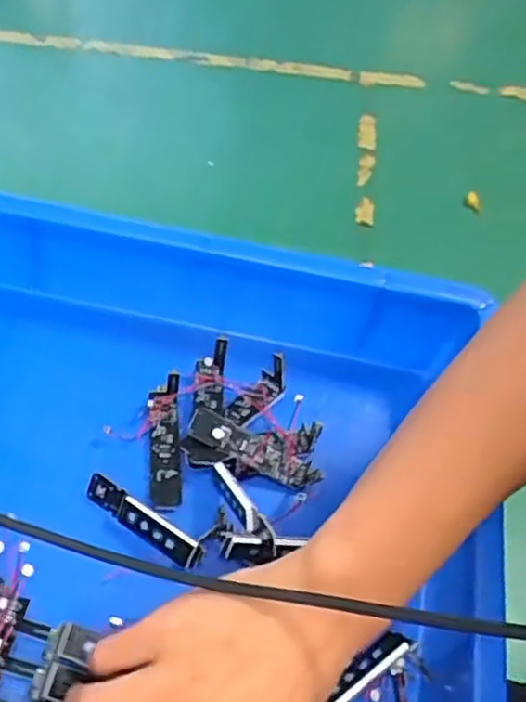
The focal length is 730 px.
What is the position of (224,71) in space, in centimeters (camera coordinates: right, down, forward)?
(-11.3, -72.3, 202.1)

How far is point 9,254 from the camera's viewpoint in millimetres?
472

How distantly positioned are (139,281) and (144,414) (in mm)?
90

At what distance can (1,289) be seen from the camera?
1.607 feet

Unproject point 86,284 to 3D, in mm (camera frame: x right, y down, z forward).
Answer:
(-119, -44, 485)

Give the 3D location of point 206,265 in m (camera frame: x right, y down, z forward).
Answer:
(-0.036, -0.052, 0.460)

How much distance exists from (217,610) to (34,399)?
205 millimetres

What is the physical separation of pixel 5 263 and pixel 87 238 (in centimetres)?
6.7

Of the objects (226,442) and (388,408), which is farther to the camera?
(388,408)

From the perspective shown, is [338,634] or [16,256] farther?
[16,256]

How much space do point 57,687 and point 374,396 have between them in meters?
0.27

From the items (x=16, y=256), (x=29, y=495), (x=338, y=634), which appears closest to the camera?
(x=338, y=634)

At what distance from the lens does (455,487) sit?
0.33 m

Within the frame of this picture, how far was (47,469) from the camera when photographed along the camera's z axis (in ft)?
1.37

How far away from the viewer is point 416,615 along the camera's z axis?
0.28m

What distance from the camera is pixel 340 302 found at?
47.2 centimetres

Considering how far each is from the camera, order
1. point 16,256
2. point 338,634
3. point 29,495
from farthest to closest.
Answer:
point 16,256 → point 29,495 → point 338,634

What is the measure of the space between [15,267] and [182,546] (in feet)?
0.73

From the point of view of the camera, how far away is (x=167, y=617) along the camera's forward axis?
0.993 feet

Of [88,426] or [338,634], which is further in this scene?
[88,426]

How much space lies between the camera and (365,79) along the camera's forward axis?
6.702ft

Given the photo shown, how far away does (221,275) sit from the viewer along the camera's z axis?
46.6 cm

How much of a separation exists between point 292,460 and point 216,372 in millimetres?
76
